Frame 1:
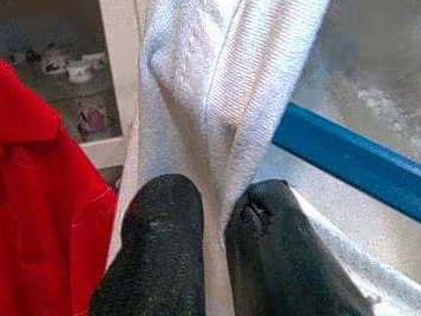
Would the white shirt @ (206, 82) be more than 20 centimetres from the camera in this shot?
No

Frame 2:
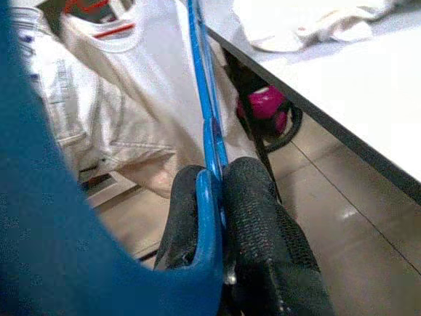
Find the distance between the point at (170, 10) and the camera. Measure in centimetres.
Approx. 47.3 centimetres

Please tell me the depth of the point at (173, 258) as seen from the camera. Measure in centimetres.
Approx. 5.8 centimetres

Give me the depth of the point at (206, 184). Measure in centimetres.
Approx. 7.3 centimetres

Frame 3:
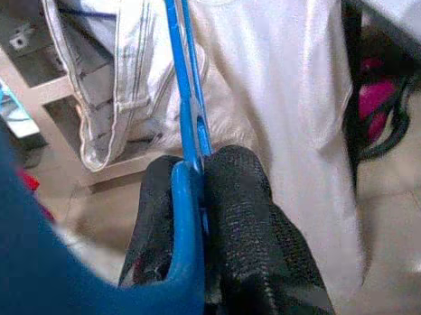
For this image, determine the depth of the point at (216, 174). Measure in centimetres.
Approx. 8.4 centimetres

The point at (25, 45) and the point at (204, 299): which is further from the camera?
The point at (25, 45)

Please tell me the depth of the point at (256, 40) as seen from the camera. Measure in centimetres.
Approx. 50.0 centimetres

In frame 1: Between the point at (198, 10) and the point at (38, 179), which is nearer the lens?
The point at (198, 10)

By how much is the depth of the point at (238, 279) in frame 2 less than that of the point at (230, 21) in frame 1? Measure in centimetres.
3.8 centimetres

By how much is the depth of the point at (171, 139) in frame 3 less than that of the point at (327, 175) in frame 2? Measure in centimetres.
55.3 centimetres

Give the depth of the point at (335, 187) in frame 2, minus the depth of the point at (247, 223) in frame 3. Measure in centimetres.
100.8 centimetres

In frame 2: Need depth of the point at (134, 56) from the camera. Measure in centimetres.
Approx. 50.3 centimetres

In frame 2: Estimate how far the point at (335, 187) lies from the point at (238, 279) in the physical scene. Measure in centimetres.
Approx. 111.2 centimetres

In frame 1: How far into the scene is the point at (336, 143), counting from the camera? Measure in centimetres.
Approx. 9.1 centimetres

